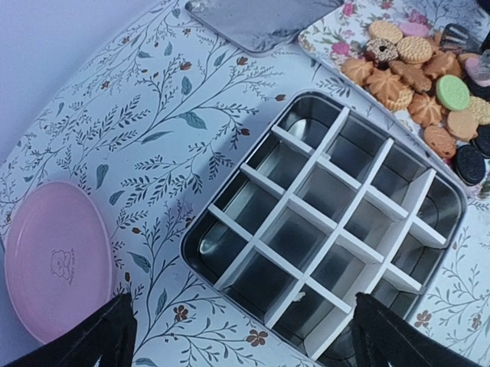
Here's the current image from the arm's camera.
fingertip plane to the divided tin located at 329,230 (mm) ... 95
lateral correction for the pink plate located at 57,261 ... left
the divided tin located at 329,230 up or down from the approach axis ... down
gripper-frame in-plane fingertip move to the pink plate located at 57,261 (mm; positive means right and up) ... -226, -111
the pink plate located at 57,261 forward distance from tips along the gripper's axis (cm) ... 12.2
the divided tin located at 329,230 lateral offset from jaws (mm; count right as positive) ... 67
